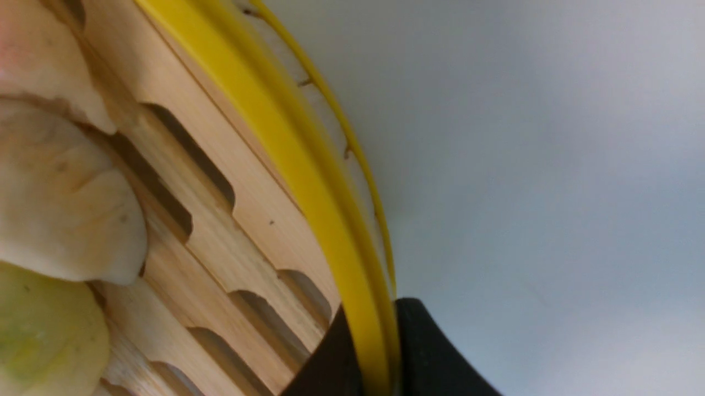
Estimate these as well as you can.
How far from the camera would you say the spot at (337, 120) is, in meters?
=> 0.123 m
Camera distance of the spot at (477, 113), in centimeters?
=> 13.3 cm
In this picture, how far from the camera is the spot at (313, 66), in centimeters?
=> 12.5 cm
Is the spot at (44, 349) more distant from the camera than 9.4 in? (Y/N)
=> N
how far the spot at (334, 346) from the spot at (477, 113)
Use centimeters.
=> 7.4 cm
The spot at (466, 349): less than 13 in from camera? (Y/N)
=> Y
